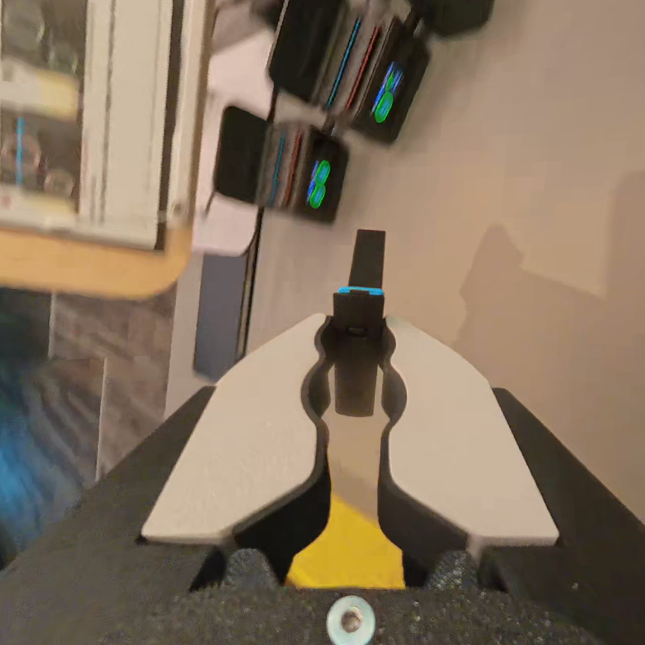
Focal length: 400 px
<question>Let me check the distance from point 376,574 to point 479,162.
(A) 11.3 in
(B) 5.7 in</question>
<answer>A</answer>
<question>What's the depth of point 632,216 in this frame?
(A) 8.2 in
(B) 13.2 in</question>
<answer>A</answer>
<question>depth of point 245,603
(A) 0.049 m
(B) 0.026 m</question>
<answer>A</answer>
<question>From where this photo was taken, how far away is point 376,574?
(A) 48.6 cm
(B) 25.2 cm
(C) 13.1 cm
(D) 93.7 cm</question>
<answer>B</answer>
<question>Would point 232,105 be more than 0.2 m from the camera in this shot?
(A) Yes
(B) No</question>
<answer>A</answer>
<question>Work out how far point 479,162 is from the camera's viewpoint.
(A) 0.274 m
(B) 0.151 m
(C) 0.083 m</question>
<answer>A</answer>
